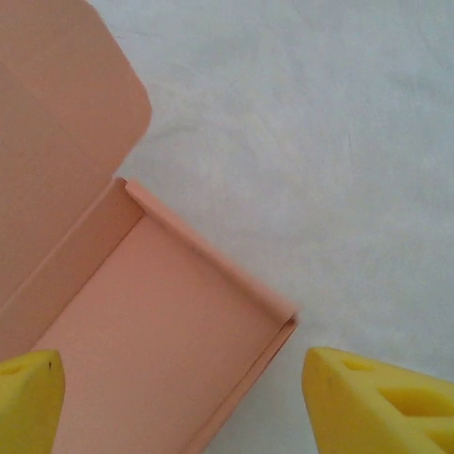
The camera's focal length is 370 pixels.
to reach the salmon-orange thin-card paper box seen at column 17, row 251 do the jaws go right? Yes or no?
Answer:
no
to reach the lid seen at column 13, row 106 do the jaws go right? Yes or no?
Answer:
no
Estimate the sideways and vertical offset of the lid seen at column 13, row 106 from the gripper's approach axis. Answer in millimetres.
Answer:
Shift 58 mm left and 54 mm up.
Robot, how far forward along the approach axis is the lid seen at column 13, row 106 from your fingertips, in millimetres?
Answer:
66 mm in the pointing direction.
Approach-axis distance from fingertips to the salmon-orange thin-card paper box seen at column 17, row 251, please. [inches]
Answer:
2.8 in more.
